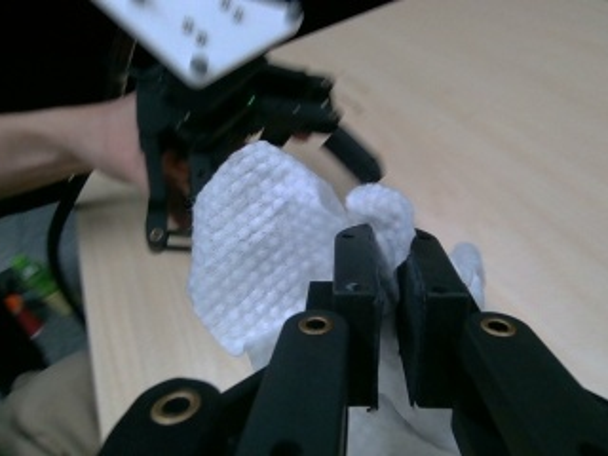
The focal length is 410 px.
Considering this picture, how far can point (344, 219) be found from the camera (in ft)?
0.35

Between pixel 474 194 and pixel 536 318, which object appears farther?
pixel 474 194

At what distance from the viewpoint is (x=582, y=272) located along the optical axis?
0.728ft

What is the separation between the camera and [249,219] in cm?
12.8

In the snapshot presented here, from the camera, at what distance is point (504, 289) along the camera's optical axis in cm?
22.6

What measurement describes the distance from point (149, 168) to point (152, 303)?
3.97 inches

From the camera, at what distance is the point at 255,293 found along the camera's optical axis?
0.13 metres

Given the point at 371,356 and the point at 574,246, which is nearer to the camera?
the point at 371,356

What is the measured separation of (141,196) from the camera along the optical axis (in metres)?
0.36

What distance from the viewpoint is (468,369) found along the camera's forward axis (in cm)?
6.4

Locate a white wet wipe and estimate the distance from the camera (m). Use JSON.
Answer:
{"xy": [257, 244], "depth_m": 0.127}

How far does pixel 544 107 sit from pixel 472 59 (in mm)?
107

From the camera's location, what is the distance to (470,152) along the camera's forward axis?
31.0cm

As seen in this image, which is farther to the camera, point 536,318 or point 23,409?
point 23,409

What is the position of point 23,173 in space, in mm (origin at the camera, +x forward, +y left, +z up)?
(303, 193, 38)

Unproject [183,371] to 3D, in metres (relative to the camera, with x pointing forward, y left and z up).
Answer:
(0.240, 0.067, -0.081)

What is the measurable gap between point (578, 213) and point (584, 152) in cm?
6.5

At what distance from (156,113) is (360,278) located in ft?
0.59
